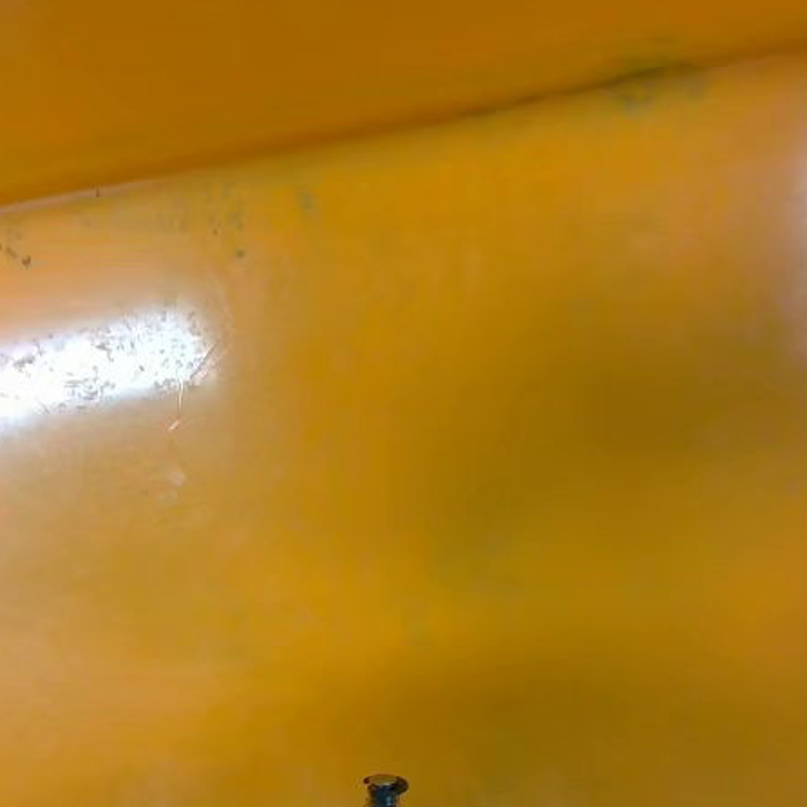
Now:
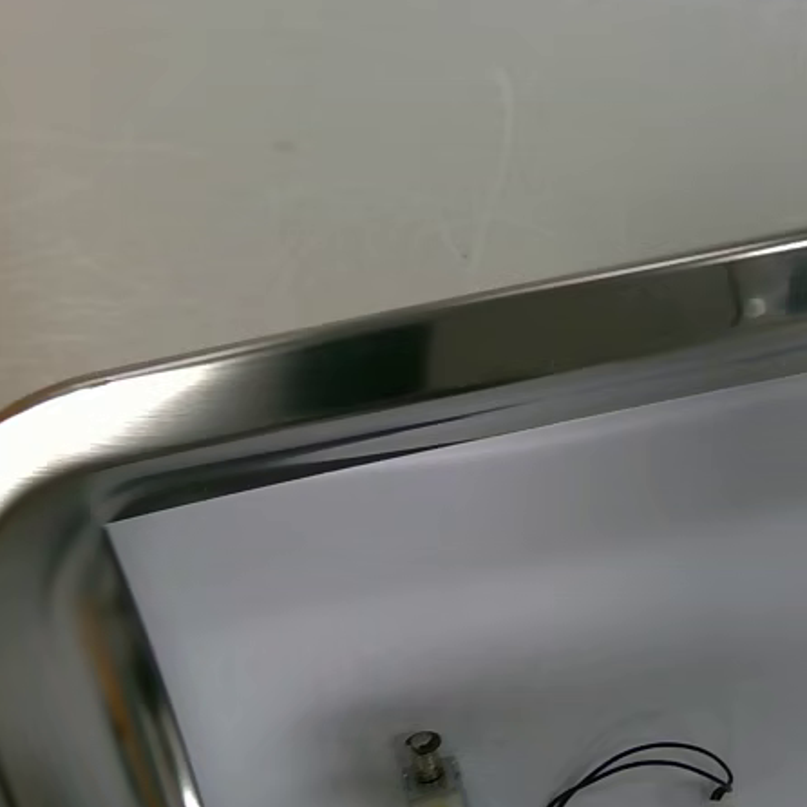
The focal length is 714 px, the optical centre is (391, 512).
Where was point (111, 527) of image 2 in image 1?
out of view
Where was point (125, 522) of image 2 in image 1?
out of view
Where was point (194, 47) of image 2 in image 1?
out of view
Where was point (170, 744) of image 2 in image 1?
out of view
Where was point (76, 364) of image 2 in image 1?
out of view
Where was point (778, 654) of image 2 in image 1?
out of view
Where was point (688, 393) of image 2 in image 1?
out of view
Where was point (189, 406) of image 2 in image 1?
out of view
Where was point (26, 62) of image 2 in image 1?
out of view
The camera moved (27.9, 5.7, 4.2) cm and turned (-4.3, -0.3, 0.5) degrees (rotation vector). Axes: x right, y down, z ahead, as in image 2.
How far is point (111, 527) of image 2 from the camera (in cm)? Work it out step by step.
In image 1: out of view, so can't triangulate
Depth ≈ 12.0 cm
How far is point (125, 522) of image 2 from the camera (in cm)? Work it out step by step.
In image 1: out of view, so can't triangulate
Depth ≈ 12.1 cm
